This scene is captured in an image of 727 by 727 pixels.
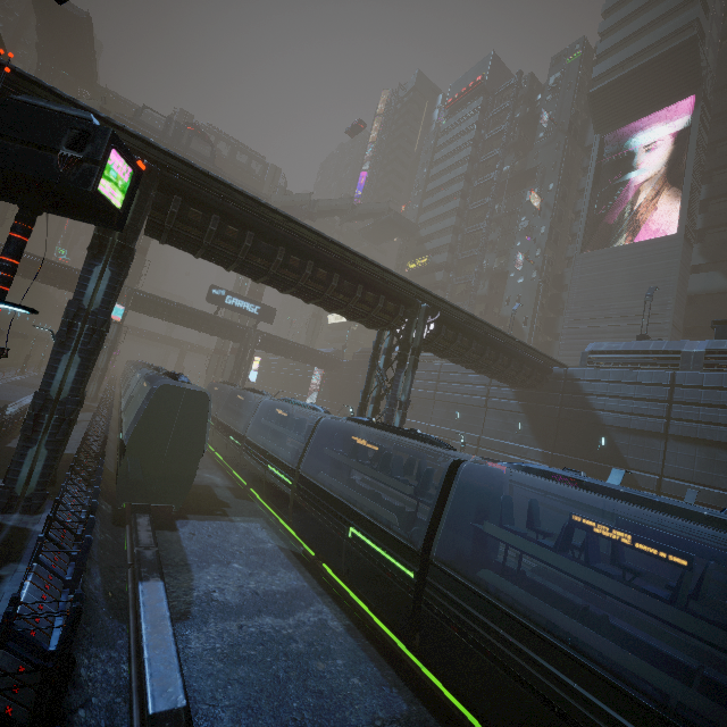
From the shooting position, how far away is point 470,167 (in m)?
56.7

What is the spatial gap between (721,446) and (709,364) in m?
4.51

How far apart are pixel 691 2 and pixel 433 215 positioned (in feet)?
110

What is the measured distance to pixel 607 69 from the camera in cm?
3909

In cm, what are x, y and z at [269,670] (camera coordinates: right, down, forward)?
(-226, 742, 878)

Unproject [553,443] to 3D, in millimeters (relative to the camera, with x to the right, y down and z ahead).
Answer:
(13143, 5532, 25109)

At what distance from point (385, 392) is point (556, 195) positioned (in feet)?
136

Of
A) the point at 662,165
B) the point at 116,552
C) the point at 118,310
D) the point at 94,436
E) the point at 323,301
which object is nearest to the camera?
the point at 116,552

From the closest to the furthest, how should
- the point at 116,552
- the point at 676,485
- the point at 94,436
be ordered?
1. the point at 116,552
2. the point at 676,485
3. the point at 94,436

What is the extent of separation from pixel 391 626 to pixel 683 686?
7.71m

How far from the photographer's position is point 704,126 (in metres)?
34.3

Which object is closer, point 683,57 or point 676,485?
point 676,485

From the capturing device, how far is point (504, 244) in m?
49.8

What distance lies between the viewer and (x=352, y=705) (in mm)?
8344

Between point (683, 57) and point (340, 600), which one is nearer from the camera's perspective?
point (340, 600)

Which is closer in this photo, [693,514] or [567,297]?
[693,514]

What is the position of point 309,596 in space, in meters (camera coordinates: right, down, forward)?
(-1.86, 8.04, 12.52)

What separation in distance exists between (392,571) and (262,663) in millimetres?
3873

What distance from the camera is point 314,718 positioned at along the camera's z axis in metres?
7.77

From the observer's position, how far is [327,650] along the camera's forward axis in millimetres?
10023

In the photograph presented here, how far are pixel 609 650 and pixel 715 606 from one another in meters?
2.55

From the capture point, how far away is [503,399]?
29188 millimetres

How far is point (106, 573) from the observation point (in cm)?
1055
